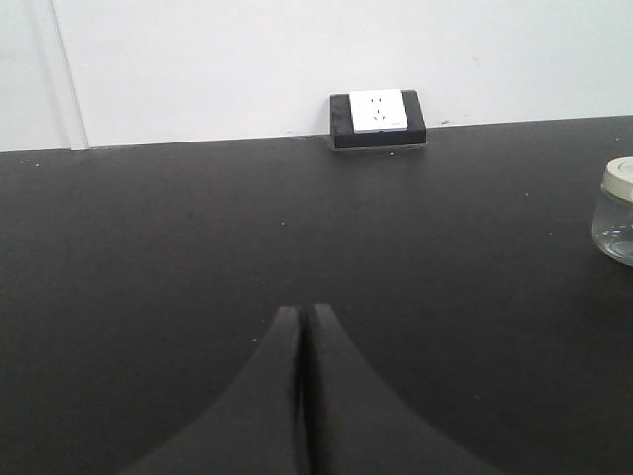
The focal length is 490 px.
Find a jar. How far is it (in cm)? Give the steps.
Pixel: (611, 230)
Opposite edges: (612, 160), (612, 257)
Size in pixels = 257 - 160 = 97 px
Actual size ≈ 8.5 cm
Depth = focal length * actual size / size in pixels = 490 * 8.5 / 97 = 42.9 cm
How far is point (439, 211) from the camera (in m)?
0.550
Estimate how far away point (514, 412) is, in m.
0.292
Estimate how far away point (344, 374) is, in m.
0.084
